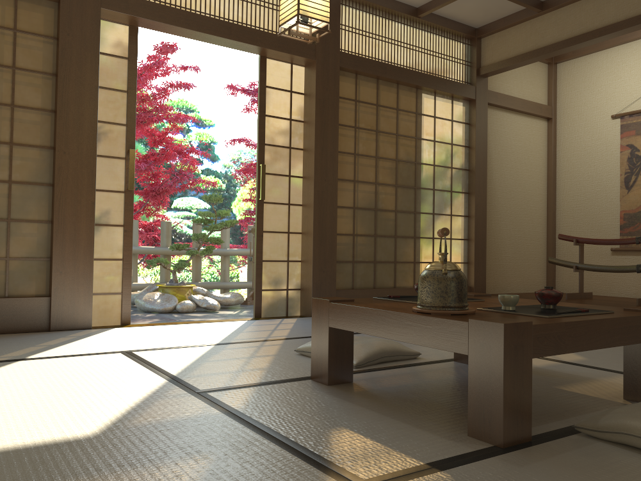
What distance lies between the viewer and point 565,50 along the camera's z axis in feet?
17.4

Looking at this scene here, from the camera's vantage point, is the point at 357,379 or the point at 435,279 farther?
the point at 357,379

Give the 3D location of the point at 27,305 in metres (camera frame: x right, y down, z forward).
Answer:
(-1.91, 0.43, 3.71)

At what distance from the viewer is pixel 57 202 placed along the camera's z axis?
378 centimetres

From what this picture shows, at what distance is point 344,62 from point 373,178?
109 centimetres

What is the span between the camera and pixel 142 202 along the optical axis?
784 cm

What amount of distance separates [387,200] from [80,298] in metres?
2.91

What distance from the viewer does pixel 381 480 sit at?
4.44 feet

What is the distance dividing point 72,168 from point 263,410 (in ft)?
8.61

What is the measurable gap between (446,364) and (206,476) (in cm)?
171

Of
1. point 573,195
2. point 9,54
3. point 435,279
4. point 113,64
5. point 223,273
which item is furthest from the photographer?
point 223,273

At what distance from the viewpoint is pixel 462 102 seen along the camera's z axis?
6.08 meters

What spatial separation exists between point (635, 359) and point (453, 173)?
13.2ft

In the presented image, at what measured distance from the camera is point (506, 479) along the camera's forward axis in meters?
1.37

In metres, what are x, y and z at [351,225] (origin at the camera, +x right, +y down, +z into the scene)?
(0.28, -0.14, 5.24)

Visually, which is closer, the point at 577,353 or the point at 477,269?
the point at 577,353

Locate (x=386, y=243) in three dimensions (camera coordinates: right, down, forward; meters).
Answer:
(0.64, 0.03, 5.47)

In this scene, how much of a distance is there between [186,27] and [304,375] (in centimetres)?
298

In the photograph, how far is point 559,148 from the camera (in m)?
6.82

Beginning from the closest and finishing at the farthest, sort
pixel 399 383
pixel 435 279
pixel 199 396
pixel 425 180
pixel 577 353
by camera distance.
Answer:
pixel 435 279 → pixel 199 396 → pixel 399 383 → pixel 577 353 → pixel 425 180

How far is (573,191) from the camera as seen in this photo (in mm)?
6651

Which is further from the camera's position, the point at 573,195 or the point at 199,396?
the point at 573,195

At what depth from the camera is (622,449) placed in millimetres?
1601
